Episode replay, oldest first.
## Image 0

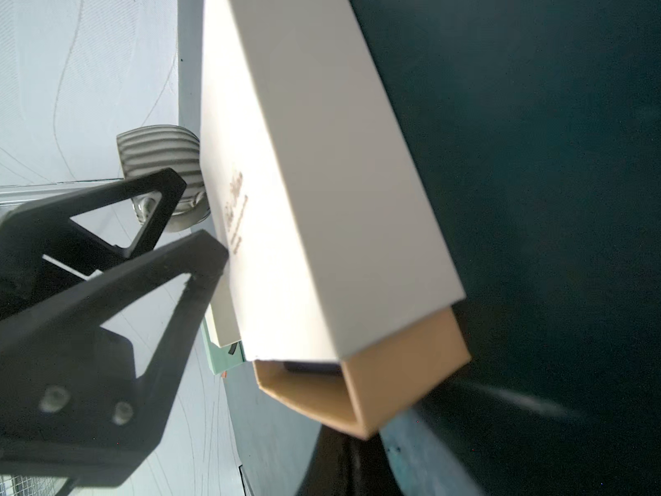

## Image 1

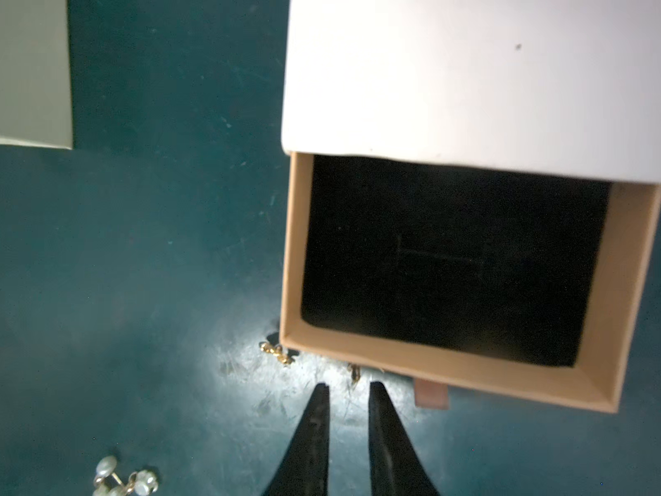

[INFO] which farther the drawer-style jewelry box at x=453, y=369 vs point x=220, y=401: point x=220, y=401
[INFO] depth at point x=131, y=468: 15.4 centimetres
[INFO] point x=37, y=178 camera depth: 14.5 centimetres
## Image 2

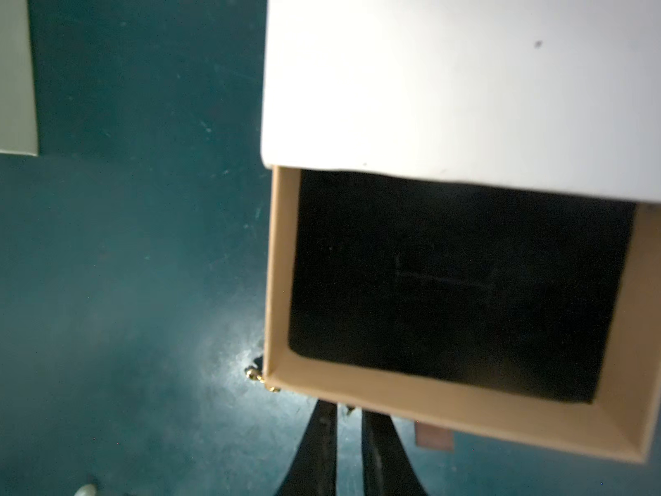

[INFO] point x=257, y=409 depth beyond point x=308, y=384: 4.8 centimetres
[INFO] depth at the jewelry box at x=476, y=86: 5.6 centimetres
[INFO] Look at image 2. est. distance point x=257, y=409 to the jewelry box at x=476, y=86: 13.1 centimetres
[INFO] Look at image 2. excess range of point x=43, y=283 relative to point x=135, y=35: 2.6 centimetres
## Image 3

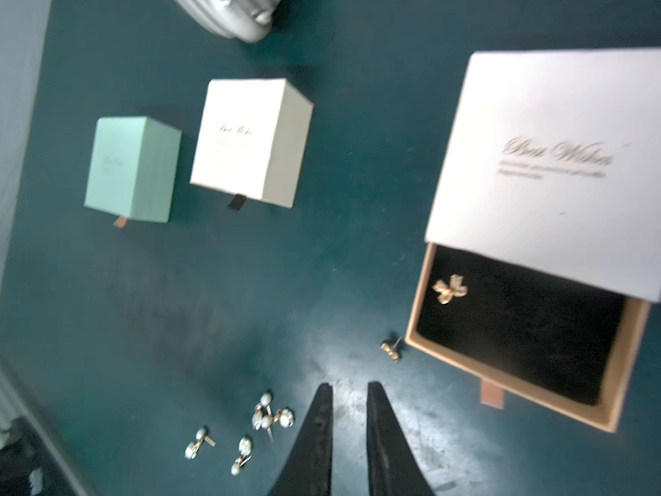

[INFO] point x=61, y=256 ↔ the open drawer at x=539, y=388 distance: 58.2 centimetres
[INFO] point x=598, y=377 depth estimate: 12.5 centimetres
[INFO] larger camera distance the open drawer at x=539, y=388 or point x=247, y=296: point x=247, y=296
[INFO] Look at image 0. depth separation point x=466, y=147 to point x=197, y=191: 22.5 centimetres
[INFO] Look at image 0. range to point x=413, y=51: 6.6 centimetres
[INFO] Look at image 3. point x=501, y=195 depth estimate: 13.2 centimetres
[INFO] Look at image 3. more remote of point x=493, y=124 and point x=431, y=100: point x=431, y=100
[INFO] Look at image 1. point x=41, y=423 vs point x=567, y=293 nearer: point x=567, y=293
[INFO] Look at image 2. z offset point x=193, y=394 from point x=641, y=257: 6.1 centimetres
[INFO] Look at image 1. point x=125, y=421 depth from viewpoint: 15.1 centimetres
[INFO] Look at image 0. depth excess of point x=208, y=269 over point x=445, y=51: 5.2 centimetres
